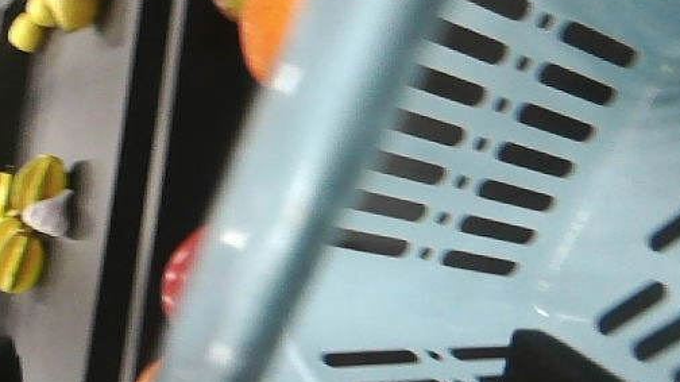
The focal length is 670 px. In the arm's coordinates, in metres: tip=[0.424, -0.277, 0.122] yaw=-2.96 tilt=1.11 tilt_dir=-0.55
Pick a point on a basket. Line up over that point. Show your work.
Basket: at (532, 195)
Where the gripper would land: right of the picture
Gap right in the picture ≈ -0.053 m
Gap up in the picture ≈ 0.077 m
Picture right, in the arm's axes = (cos(yaw), sin(yaw)) = (cos(-2.96), sin(-2.96)) = (-0.984, -0.181)
Picture up, in the arm's axes = (-sin(yaw), cos(yaw)) = (0.181, -0.984)
Move = gap right × picture right + gap up × picture up = -0.053 × (-0.984, -0.181) + 0.077 × (0.181, -0.984) = (0.066, -0.066) m
Target = tip + move = (0.424, -0.277) + (0.066, -0.066) = (0.490, -0.343) m
Distance to move = √(0.066² + (-0.066)²) = 0.093 m
Lined up before the move (within 0.02 m)? 0.093 ≥ 0.02, so no
